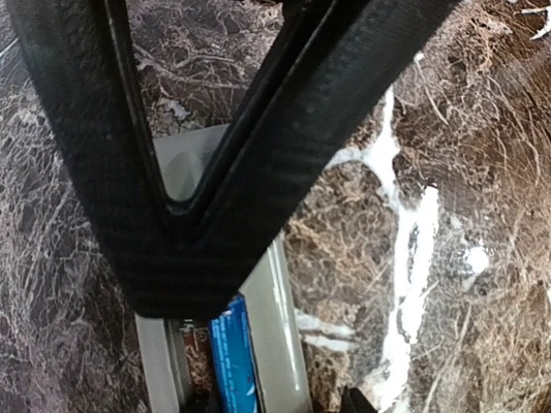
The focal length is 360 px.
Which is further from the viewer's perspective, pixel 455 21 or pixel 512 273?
pixel 455 21

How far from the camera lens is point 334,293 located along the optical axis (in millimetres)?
116

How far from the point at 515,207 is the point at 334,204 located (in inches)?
3.05

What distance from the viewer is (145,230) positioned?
0.154 feet

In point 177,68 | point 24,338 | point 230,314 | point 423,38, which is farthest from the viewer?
point 177,68

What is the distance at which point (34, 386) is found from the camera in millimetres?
106

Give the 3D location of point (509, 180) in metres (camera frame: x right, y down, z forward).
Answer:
(0.097, -0.012, 0.126)

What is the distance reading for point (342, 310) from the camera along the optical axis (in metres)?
0.11

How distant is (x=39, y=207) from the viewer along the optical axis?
0.13 meters

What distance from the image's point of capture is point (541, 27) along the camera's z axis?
15.2 cm

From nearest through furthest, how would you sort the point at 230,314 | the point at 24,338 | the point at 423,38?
the point at 423,38, the point at 230,314, the point at 24,338

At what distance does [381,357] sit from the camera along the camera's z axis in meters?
0.11

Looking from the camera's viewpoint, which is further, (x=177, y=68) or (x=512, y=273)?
(x=177, y=68)

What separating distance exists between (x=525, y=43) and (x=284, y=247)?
6.76 inches

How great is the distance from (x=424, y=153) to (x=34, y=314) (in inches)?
6.60

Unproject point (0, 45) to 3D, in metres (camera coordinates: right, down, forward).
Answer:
(-0.168, -0.101, 0.157)

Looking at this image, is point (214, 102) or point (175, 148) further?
point (214, 102)

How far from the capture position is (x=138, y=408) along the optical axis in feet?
0.35

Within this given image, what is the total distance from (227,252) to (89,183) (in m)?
0.02

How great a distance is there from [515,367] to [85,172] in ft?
0.49

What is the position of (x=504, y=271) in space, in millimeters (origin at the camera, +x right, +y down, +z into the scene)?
(89, 24, 116)

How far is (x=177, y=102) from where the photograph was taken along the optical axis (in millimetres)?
138

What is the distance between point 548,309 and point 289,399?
0.362 ft
